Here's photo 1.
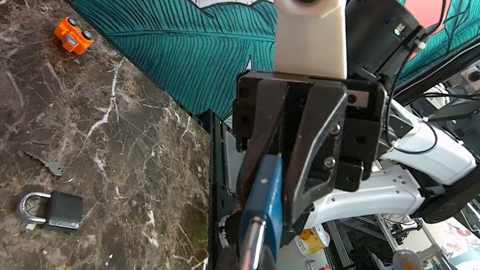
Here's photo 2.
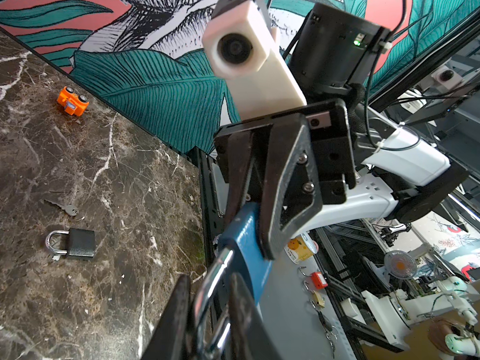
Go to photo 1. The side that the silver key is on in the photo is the left.
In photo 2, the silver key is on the left.
